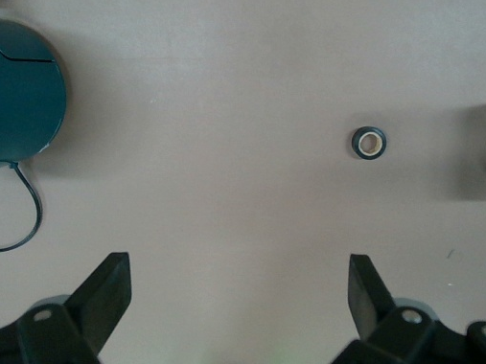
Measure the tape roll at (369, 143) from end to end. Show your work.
True span ≈ 5.5 cm
Edge pixels: (352, 143), (386, 143)
Span in pixels = 386 − 352 = 34 px
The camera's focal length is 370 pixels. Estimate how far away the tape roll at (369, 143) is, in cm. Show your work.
Distance = focal length × true span / span in pixels = 370 × 5.5 / 34 = 59.9 cm
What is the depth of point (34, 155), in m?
0.621
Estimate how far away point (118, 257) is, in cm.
16.9
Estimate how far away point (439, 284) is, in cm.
64.8
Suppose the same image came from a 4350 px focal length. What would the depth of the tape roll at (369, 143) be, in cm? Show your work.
Distance = focal length × true span / span in pixels = 4350 × 5.5 / 34 = 703.7 cm
